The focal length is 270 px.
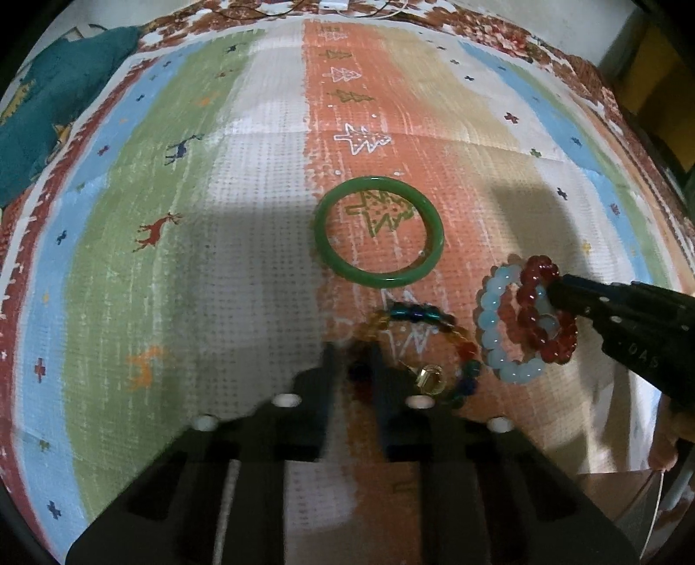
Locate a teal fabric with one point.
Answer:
(57,100)

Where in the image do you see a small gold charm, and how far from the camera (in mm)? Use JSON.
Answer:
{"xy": [430, 378], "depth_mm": 119}

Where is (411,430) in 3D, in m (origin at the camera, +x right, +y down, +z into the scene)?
(0.017, 0.042, 0.068)

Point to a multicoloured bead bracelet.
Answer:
(413, 314)

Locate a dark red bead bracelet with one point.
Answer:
(560,348)

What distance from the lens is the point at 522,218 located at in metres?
0.169

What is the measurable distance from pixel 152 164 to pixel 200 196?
7.6cm

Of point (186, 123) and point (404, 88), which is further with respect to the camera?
point (404, 88)

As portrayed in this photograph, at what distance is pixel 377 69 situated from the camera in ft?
0.774

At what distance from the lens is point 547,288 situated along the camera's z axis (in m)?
0.142

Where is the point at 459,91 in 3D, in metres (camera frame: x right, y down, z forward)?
(0.128, -0.234, 0.238)

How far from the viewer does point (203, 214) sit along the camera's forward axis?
13.8 cm

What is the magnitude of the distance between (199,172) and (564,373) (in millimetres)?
279

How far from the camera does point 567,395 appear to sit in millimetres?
120

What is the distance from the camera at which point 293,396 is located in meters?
0.081

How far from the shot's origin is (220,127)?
0.558 ft

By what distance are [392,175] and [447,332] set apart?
0.351ft

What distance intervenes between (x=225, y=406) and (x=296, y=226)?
3.94 inches

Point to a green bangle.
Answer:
(382, 278)

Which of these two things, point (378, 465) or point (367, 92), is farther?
point (367, 92)

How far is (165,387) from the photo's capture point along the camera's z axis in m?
0.101

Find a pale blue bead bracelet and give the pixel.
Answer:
(489,322)
